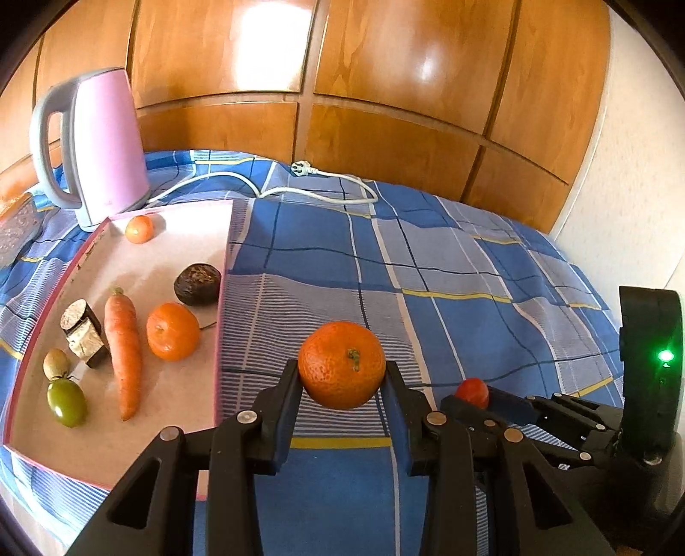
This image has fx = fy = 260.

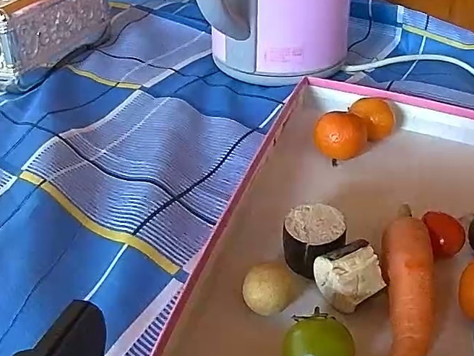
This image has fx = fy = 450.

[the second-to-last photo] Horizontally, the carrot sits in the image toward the left.
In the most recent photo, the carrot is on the right.
